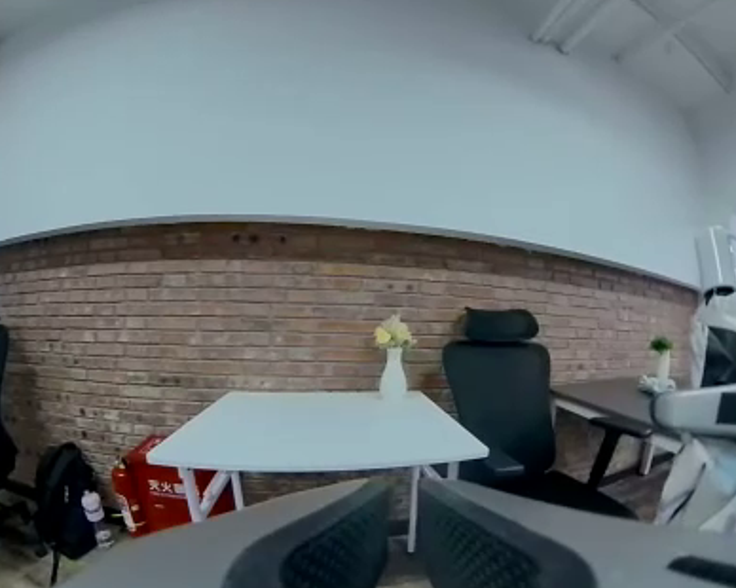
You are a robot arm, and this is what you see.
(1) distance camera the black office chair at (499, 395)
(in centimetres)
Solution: I'd say 104.4 centimetres.
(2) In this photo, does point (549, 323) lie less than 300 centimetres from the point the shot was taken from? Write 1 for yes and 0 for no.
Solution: 1
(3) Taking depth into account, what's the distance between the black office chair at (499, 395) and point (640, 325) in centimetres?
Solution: About 134.4 centimetres apart.
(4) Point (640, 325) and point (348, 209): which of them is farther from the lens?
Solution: point (640, 325)
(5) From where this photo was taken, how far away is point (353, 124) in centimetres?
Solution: I'd estimate 113.7 centimetres.
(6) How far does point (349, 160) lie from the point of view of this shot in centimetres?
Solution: 112.1 centimetres, roughly.
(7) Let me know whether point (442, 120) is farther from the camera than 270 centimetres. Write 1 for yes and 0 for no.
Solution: 0
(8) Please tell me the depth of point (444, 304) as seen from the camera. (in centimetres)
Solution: Approximately 126.1 centimetres.
